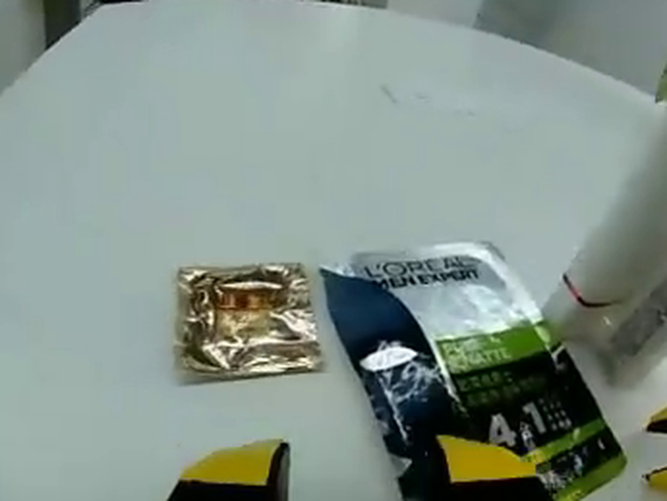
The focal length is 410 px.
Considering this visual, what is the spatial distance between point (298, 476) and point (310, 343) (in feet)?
0.199

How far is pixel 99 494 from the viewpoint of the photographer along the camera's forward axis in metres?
0.112

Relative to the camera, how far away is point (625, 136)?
0.525 m

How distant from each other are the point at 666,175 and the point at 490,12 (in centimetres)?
319.1

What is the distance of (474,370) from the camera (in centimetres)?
17.2

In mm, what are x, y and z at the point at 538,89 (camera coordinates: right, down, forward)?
(333, -265, 573)

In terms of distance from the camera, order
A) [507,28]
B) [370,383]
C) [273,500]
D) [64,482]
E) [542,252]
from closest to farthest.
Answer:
[273,500]
[64,482]
[370,383]
[542,252]
[507,28]

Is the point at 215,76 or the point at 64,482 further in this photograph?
the point at 215,76

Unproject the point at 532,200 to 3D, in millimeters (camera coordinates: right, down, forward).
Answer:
(161, -41, 301)

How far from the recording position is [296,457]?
0.139 metres

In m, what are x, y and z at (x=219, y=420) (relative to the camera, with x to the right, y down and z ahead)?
(-0.045, 0.065, 0.144)

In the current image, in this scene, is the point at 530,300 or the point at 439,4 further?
the point at 439,4

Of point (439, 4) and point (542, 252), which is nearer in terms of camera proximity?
point (542, 252)

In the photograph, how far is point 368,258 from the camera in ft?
0.724

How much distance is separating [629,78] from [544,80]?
1.753 m

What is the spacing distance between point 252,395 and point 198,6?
0.747 meters

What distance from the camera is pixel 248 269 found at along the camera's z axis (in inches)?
7.97

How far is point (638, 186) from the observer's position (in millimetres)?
139

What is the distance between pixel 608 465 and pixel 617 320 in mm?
76

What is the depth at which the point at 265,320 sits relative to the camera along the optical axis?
18.1 centimetres

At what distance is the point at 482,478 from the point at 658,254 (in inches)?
5.74

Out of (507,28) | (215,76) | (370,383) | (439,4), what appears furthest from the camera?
(507,28)

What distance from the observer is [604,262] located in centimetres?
16.4
